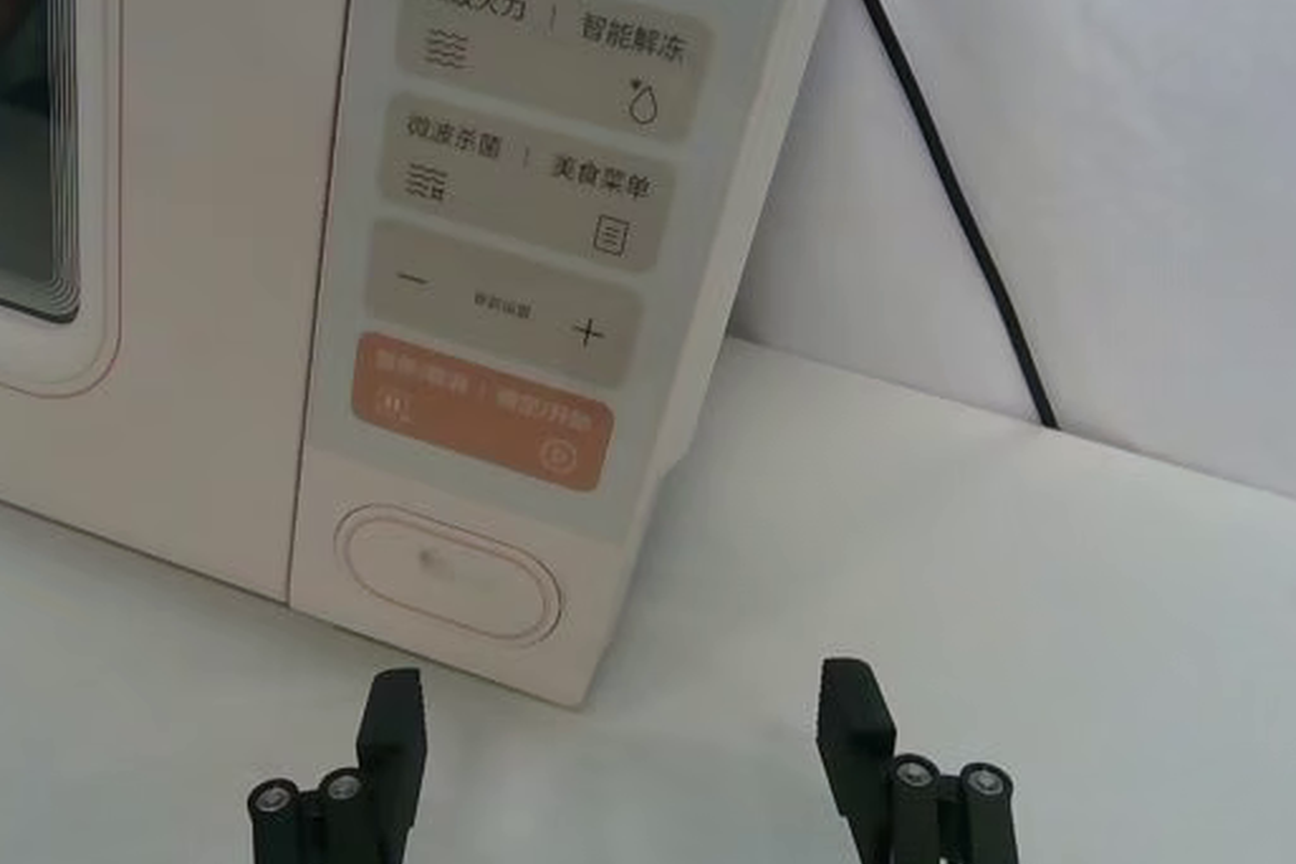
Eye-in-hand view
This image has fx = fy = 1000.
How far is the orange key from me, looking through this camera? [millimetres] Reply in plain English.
Its depth is about 219 mm.
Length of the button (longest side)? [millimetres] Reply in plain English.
About 57 mm, I think.
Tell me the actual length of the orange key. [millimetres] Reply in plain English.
Probably 59 mm.
